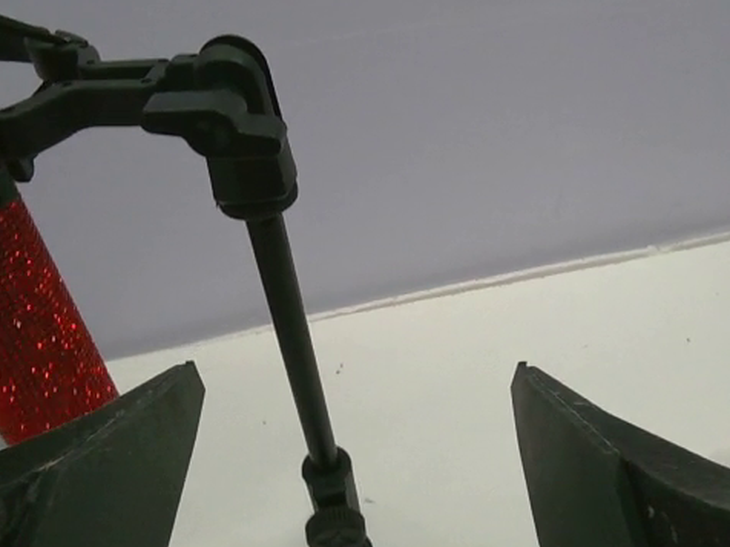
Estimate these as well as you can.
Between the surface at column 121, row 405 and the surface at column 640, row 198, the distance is 22.4 in.
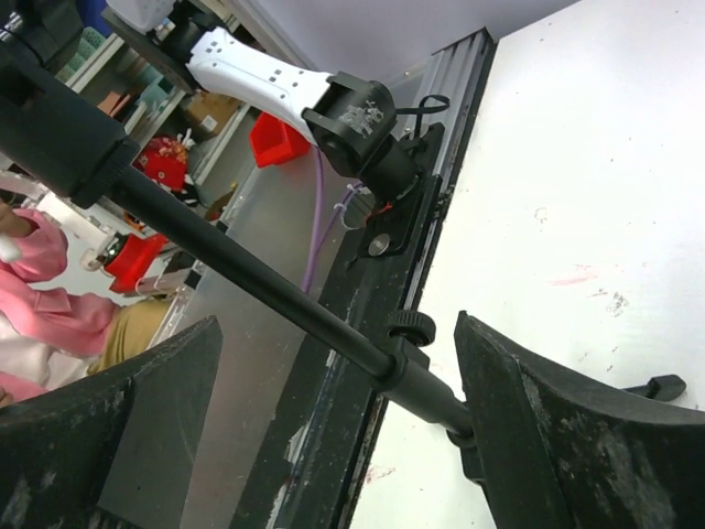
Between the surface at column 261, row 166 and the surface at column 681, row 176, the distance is 27.8 in.
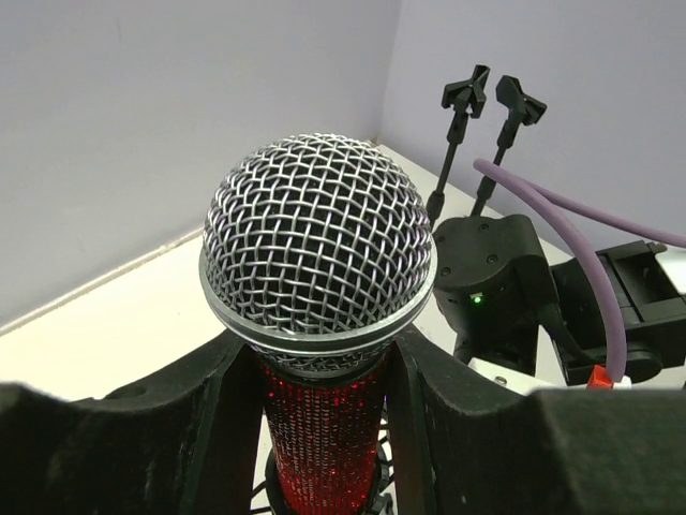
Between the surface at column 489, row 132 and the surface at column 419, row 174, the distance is 6.4 in.
